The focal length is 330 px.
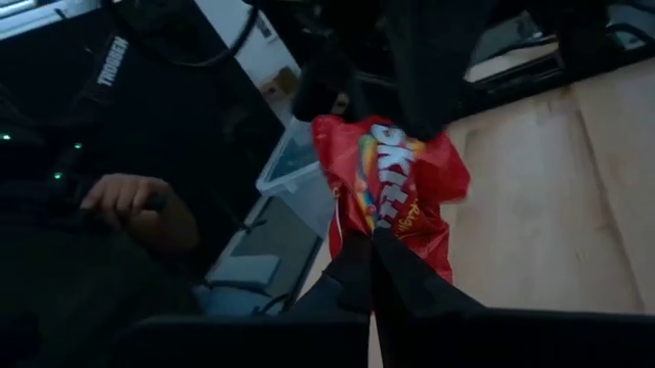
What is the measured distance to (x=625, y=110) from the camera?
36.0cm

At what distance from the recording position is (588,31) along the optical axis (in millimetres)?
406

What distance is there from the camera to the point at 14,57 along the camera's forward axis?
1499 millimetres

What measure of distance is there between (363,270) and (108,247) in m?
0.72

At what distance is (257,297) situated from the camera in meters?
0.84

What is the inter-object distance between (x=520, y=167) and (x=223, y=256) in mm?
2522

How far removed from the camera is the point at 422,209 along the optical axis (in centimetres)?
11.3

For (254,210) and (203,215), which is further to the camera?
(254,210)

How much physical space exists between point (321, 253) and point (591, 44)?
0.44 metres

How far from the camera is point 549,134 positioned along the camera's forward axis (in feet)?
1.31

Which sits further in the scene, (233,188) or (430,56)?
(233,188)

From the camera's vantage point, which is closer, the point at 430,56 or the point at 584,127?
the point at 430,56

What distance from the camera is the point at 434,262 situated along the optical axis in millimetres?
115

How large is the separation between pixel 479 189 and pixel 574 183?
0.311 feet

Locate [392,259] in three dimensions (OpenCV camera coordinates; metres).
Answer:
(0.015, 0.018, 0.081)

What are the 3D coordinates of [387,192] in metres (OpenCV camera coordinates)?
(0.018, 0.002, 0.104)

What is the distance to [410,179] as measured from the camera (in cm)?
10.6
